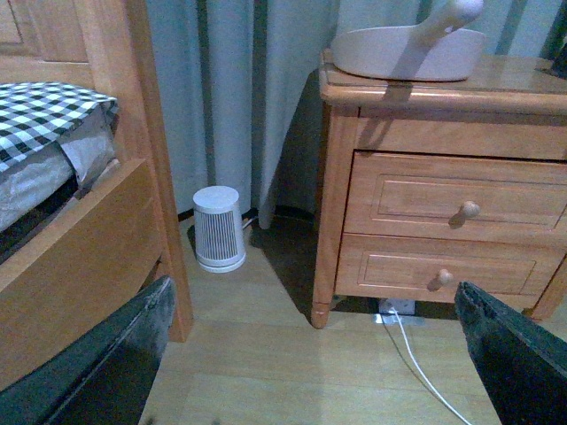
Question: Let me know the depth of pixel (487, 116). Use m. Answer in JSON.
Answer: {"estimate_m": 0.466}

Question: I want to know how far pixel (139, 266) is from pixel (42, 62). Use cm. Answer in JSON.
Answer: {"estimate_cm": 28.2}

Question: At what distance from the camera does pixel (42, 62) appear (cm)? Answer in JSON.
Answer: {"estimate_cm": 43.3}

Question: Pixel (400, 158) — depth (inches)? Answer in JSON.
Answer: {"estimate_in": 20.2}

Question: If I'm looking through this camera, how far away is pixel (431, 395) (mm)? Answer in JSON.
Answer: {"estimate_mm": 621}

